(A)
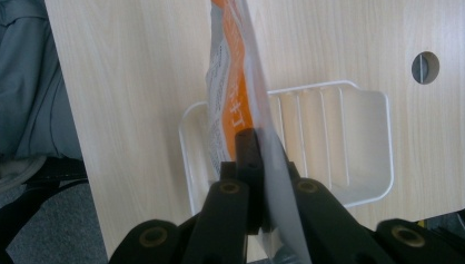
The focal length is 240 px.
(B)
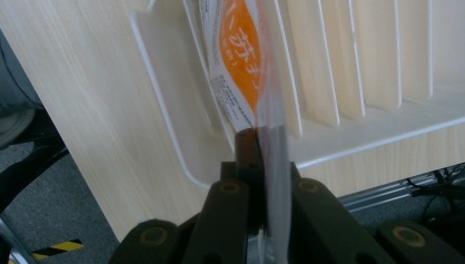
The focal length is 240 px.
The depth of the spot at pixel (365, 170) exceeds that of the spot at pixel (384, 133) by 109 mm.
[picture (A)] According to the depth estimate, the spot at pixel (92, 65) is 305 mm from the camera.
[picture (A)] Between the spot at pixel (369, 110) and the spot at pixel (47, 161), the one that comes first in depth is the spot at pixel (369, 110).
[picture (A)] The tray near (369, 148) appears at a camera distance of 300 mm.
